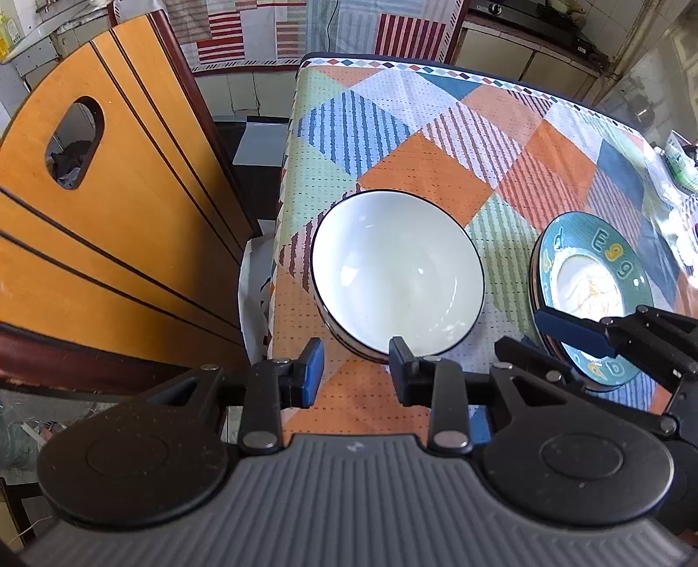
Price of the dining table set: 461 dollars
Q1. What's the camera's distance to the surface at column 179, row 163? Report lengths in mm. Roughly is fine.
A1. approximately 360mm

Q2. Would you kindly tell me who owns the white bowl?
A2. Sorry, the photo can't show that.

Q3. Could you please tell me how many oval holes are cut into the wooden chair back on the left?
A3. There is one oval hole in the chair back.

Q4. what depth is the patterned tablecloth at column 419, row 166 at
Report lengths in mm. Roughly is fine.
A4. approximately 375mm

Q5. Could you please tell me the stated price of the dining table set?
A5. 461 dollars

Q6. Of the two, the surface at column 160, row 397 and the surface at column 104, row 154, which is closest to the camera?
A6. the surface at column 160, row 397

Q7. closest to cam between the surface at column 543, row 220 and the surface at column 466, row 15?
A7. the surface at column 543, row 220

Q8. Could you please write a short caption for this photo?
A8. Black gripper arms reach over a table with a colourful patchwork-style cloth, a white bowl and some plates.

